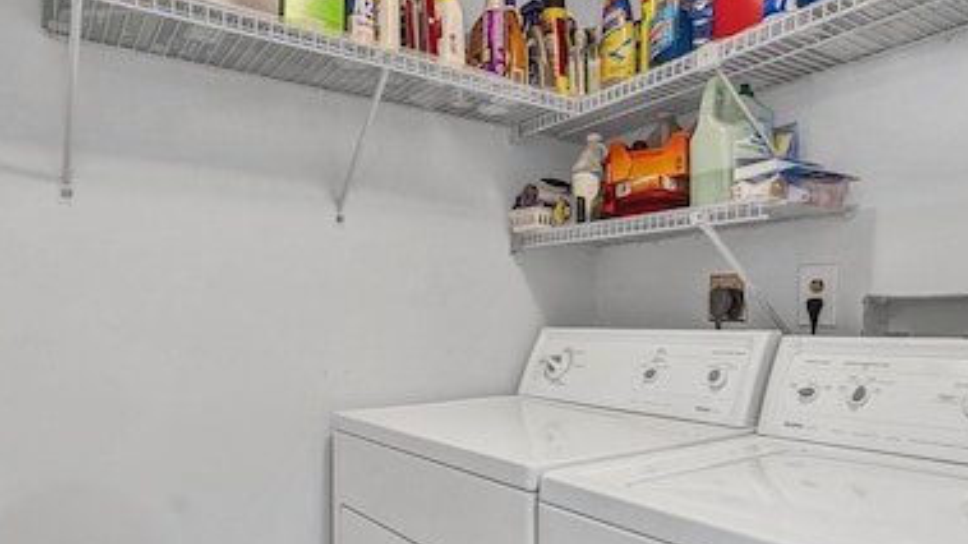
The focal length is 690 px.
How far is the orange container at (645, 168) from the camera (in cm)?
180.2
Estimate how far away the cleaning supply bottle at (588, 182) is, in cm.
201.6
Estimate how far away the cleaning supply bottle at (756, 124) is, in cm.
166.8
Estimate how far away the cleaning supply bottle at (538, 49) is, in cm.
195.3
